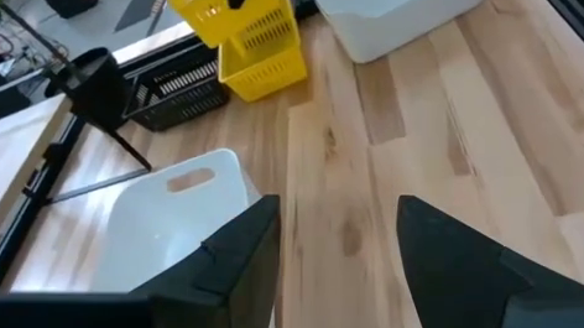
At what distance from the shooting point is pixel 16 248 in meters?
0.573

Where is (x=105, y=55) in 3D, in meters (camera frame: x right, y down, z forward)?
(-0.290, -0.171, 0.628)

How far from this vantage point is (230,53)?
58.2 cm

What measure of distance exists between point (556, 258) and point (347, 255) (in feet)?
0.517

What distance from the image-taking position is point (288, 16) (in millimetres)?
585

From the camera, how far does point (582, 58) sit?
1.207 feet

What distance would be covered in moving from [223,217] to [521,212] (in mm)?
283

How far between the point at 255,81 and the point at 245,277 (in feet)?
1.559

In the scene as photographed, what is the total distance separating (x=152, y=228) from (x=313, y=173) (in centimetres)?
17.9

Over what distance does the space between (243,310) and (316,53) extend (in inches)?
21.13

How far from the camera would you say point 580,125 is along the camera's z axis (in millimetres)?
327

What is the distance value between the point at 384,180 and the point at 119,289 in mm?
262

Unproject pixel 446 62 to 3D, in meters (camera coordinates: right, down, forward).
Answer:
(0.177, -0.116, 0.446)

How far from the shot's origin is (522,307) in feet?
0.177

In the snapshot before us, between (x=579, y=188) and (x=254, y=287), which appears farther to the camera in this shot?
(x=579, y=188)

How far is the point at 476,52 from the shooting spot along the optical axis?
0.434 meters

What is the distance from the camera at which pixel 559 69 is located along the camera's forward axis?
371 millimetres

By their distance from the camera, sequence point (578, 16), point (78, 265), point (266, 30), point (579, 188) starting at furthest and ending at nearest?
point (266, 30) > point (78, 265) > point (578, 16) > point (579, 188)

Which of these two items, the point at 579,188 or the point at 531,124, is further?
the point at 531,124

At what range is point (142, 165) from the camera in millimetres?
552

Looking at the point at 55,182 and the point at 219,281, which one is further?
the point at 55,182

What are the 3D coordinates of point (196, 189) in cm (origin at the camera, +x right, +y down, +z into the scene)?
(-9.7, 2.6, 41.3)

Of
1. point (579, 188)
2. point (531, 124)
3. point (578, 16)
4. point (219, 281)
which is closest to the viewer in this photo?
point (219, 281)
